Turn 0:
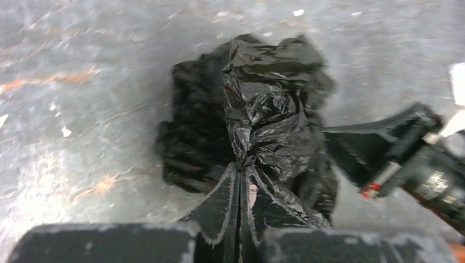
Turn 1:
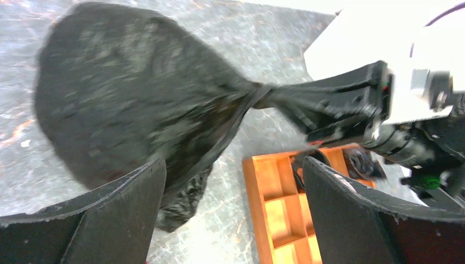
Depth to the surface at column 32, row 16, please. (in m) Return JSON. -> {"value_m": 0.400}
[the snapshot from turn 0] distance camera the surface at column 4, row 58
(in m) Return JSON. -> {"value_m": 0.253}
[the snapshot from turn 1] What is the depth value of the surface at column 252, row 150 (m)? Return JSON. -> {"value_m": 0.523}
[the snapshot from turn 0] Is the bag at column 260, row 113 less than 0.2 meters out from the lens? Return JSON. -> {"value": true}
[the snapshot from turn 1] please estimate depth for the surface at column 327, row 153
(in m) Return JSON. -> {"value_m": 0.579}
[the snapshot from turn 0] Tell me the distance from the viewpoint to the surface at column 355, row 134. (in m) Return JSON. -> {"value_m": 0.309}
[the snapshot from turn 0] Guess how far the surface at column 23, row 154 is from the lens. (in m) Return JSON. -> {"value_m": 0.257}
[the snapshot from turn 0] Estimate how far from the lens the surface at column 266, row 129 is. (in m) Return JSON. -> {"value_m": 0.158}
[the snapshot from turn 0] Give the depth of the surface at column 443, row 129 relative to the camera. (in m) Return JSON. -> {"value_m": 0.261}
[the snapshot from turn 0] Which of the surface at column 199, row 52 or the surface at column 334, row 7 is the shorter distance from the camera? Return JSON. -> {"value": "surface at column 199, row 52"}
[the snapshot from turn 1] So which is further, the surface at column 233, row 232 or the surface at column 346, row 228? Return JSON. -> {"value": "surface at column 233, row 232"}
